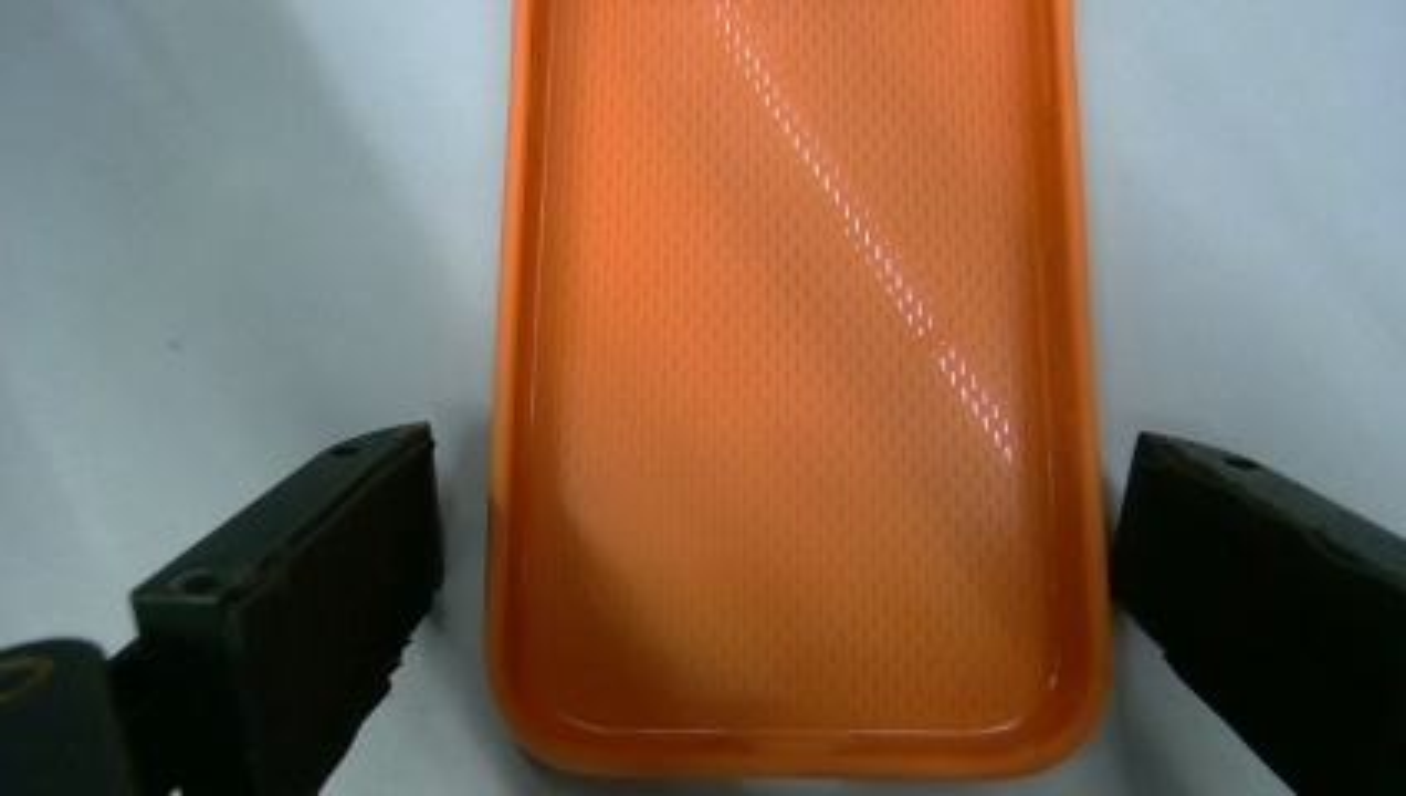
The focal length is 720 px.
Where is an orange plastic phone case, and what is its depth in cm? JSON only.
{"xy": [794, 383], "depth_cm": 9.5}
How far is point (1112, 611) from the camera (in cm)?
8.2
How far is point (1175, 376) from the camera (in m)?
0.10
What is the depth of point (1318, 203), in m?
0.10
